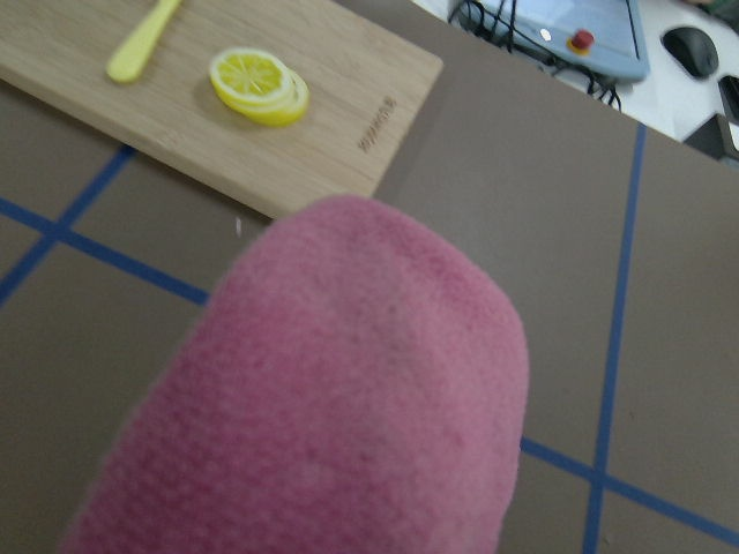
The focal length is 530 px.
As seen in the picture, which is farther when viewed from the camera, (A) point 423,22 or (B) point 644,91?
(B) point 644,91

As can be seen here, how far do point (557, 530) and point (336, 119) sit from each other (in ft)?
1.09

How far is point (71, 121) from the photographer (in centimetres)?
37.5

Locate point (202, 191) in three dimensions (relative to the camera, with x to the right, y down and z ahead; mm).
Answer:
(-119, -60, 378)

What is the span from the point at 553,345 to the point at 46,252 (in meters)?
0.35

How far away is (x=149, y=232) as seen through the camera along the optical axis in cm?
35.2

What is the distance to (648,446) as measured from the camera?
0.38 meters

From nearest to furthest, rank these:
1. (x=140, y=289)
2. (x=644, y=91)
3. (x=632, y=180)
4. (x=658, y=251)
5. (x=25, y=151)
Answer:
(x=140, y=289) → (x=25, y=151) → (x=658, y=251) → (x=632, y=180) → (x=644, y=91)

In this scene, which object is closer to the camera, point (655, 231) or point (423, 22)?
point (655, 231)

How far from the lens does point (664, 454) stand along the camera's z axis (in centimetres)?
38.3

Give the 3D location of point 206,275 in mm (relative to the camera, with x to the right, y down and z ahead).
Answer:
(-108, 0, 349)

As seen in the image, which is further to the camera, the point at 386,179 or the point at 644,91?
the point at 644,91

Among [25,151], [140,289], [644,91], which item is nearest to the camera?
[140,289]

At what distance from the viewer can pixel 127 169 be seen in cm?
37.0

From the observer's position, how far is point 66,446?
282 mm

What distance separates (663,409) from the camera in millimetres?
401

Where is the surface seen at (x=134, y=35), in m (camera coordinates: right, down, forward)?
(-0.178, -0.181, 0.402)

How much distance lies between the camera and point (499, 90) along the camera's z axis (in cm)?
52.3

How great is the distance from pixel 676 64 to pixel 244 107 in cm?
76.9

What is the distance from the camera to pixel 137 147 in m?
0.38

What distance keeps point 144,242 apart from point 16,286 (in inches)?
2.97

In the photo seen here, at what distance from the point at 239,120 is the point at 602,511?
37.1cm

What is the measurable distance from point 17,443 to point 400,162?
0.32m
